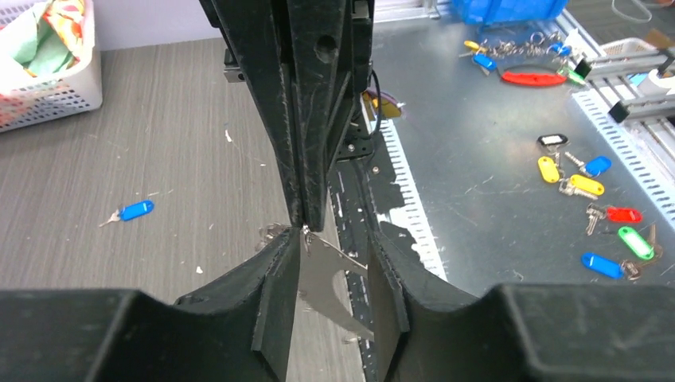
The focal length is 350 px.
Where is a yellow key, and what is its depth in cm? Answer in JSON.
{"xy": [591, 186], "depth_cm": 50.9}
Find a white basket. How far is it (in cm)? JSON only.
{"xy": [62, 95], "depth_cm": 55.0}
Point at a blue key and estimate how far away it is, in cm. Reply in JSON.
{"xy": [594, 262], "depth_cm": 44.9}
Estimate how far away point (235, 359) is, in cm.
6.1
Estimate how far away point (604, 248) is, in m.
0.462
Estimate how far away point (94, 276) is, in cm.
45.4
